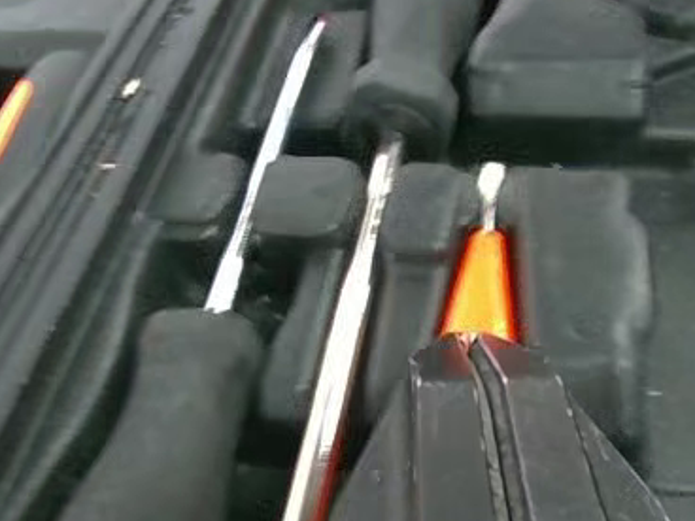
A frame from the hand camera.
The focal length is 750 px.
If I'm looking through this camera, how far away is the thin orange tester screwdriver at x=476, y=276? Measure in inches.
4.5
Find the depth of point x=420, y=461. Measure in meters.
0.064
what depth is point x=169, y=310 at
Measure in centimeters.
11.3
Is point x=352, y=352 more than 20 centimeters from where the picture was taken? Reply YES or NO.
NO.
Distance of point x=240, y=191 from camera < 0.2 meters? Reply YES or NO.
YES.
